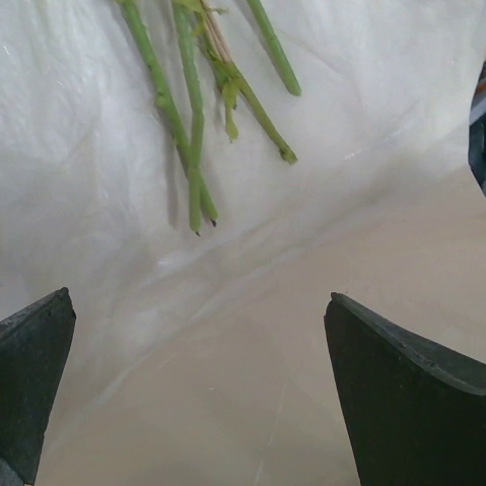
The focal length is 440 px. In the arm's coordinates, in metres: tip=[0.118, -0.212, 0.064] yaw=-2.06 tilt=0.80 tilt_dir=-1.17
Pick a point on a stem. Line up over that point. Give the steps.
Stem: pixel (274, 46)
Where the gripper would land: (129, 255)
Gap right in the picture ~ 0.071 m
Gap up in the picture ~ 0.091 m
Picture right, in the arm's axes = (cos(yaw), sin(yaw)) = (cos(-2.06), sin(-2.06)) = (-0.470, -0.883)
Picture up, in the arm's axes = (-sin(yaw), cos(yaw)) = (0.883, -0.470)
Move = gap right * picture right + gap up * picture up = 0.071 * (-0.470, -0.883) + 0.091 * (0.883, -0.470) = (0.047, -0.105) m
Goal = tip + move = (0.118, -0.212) + (0.047, -0.105) = (0.165, -0.317) m
Length of the move = sqrt(0.047**2 + (-0.105)**2) = 0.115 m
Lined up to begin with (within 0.02 m)? 0.115 >= 0.02, so no
